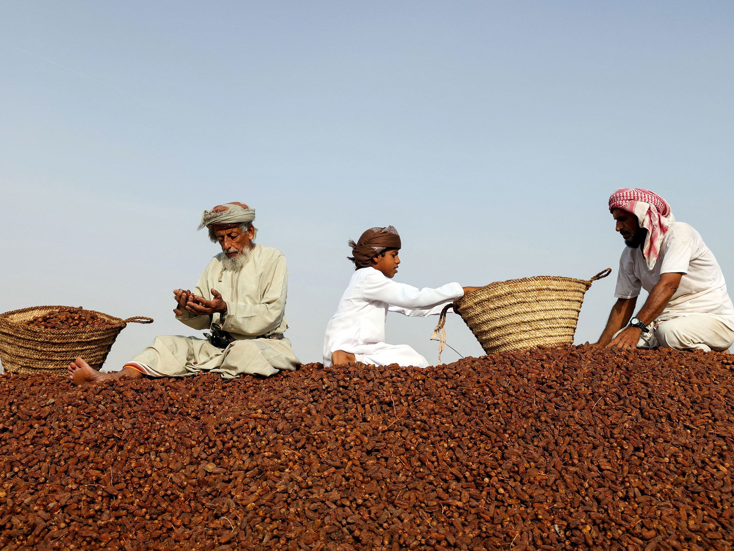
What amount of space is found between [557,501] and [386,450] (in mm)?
1081

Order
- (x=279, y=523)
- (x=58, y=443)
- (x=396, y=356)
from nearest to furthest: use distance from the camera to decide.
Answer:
1. (x=279, y=523)
2. (x=58, y=443)
3. (x=396, y=356)

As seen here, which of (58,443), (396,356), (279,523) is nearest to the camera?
(279,523)

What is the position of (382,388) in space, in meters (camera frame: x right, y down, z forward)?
(0.11, 0.84, 4.55)

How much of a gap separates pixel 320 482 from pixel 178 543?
873mm

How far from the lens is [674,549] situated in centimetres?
328

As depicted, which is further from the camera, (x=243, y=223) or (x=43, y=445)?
(x=243, y=223)

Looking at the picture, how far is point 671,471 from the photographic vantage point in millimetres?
3824

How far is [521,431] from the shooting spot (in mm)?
4139

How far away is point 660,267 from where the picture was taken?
5378 millimetres

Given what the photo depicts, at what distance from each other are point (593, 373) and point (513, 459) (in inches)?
48.7

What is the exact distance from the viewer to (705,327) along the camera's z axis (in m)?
5.35

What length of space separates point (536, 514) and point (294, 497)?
1.43 metres

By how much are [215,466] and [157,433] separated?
588mm

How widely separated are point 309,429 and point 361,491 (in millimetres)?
660

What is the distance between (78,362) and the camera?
5.07 metres

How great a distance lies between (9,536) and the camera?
347 centimetres

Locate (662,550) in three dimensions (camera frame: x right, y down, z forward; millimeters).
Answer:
(1575, 1469, 3270)

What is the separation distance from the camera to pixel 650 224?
17.4ft

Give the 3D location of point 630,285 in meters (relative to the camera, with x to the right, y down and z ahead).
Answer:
(2.48, 0.10, 5.77)

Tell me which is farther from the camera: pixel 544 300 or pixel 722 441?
pixel 544 300

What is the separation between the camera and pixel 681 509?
353 centimetres

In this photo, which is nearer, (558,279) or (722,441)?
(722,441)
